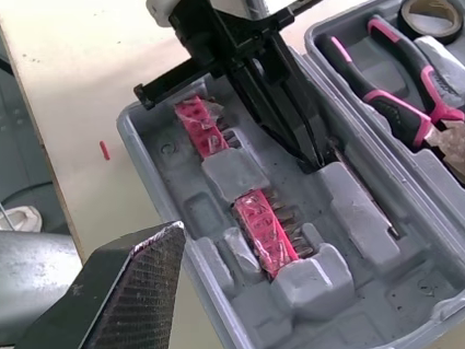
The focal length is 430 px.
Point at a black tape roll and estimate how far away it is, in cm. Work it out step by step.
Position in the image: (431, 15)
Opposite edges: (398, 13), (463, 24)
Apparent size = √((463 - 398)² + (24 - 13)²) = 66 px
Real size ≈ 4.4 cm
Depth = focal length · real size / apparent size = 430 · 4.4 / 66 = 28.7 cm
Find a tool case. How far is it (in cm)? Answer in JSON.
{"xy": [310, 335], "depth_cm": 20.3}
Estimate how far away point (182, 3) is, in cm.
19.6
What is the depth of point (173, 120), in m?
0.267
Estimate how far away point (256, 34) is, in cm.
20.4
